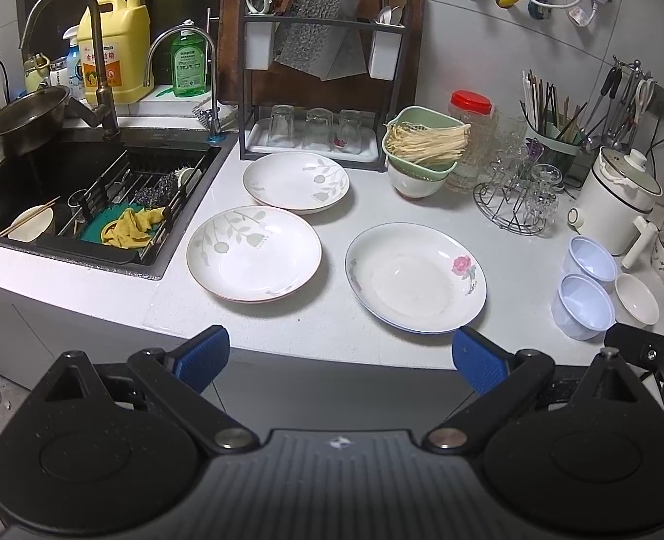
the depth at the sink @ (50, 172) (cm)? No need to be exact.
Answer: roughly 77cm
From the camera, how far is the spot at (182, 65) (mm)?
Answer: roughly 743mm
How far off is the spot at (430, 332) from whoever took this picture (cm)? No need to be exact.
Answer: roughly 43cm
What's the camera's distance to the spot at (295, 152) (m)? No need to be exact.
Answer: roughly 0.67m
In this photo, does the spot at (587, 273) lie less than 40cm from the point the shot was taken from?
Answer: no
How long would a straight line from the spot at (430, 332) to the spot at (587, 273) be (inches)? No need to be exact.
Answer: roughly 13in
